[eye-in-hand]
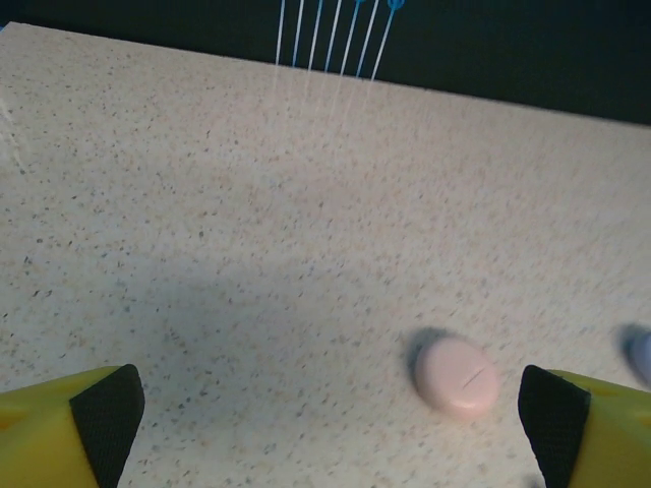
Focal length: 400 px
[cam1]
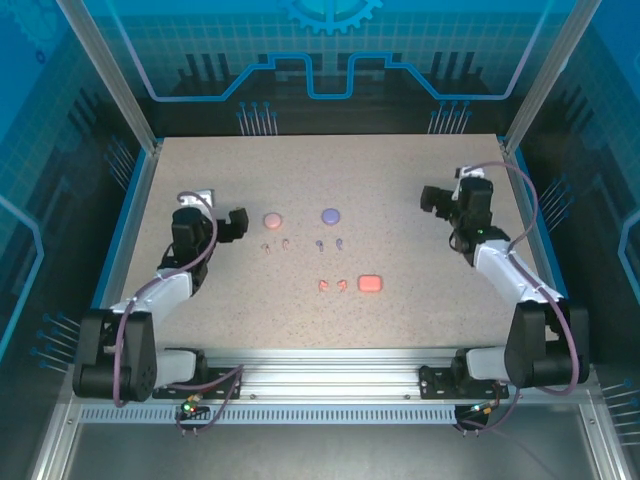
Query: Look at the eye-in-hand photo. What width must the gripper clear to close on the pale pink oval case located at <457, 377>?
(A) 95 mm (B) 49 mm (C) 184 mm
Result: B
